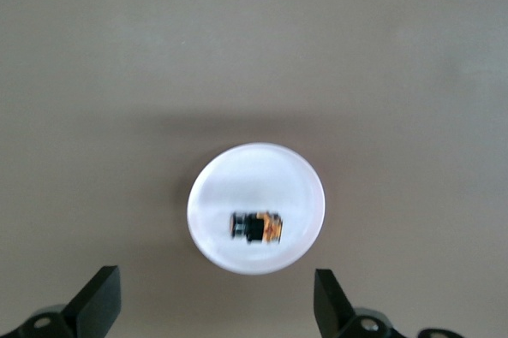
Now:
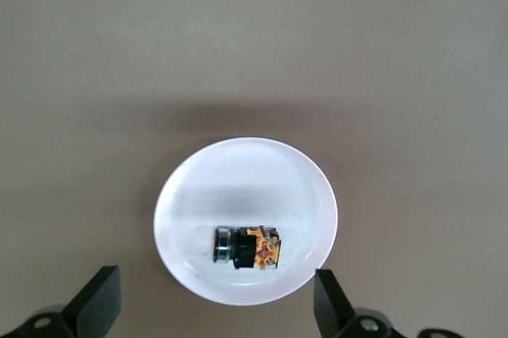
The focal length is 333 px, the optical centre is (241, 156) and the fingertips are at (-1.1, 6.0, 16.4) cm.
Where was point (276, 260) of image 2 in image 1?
[278, 237]
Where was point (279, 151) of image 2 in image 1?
[281, 154]
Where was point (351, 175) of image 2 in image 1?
[336, 173]
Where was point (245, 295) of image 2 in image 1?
[256, 266]
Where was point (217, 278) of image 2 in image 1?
[234, 252]
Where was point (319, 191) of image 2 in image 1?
[311, 185]
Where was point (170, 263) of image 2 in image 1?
[199, 240]
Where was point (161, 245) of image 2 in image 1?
[192, 226]
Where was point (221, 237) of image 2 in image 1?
[237, 220]
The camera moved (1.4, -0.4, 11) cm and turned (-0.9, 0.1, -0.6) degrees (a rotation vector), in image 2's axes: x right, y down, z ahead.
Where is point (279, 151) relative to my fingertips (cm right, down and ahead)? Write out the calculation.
Same point in image 1: (281, 154)
Lens distortion: small
Without the rotation = (281, 154) rotated by (0.9, -0.1, 0.6) degrees = (280, 149)
Disparity in y = 149 - 151 = -2 px, too small to triangulate
Depth by eye: about 32.7 cm
Right of the camera = (x - centre x) * depth / focal length = (279 - 241) * 32.7 / 333 = 3.7 cm
Down from the camera = (y - centre y) * depth / focal length = (151 - 156) * 32.7 / 333 = -0.5 cm
Offset = (right, down, depth) - fingertips = (3.7, -0.5, 32.7) - (-1.1, 6.0, 16.4) = (4.8, -6.5, 16.3) cm
Would the fingertips close on that exact spot? no
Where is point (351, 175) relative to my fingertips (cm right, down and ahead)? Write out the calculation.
Same point in image 1: (336, 173)
Lens distortion: small
Without the rotation = (336, 173) rotated by (0.9, -0.1, 0.6) degrees = (335, 169)
Disparity in x = 335 - 351 = -16 px
Pixels from centre = 335 - 241 = 94 px
Depth = (focal length * move right - pixels from centre * move ahead) / disparity = (333 * 1.4 - 94 * 11) / (-16) = (466.2 - 1034) / (-16) = -567.8 / (-16) = 35.5 cm
Right of the camera = (x - centre x) * depth / focal length = (351 - 241) * 35.5 / 333 = 11.7 cm
Down from the camera = (y - centre y) * depth / focal length = (175 - 156) * 35.5 / 333 = 2.0 cm
Offset = (right, down, depth) - fingertips = (11.7, 2.0, 35.5) - (-1.1, 6.0, 16.4) = (12.8, -4.0, 19.1) cm
Would the fingertips close on that exact spot? no
